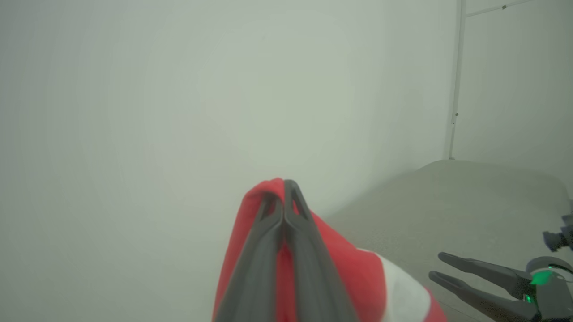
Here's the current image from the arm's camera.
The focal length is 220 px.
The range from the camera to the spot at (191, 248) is 567 mm.
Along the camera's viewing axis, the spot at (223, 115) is 548 mm out.
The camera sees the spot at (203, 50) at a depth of 487 mm.
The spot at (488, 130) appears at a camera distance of 959 mm.
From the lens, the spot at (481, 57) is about 925 mm away.
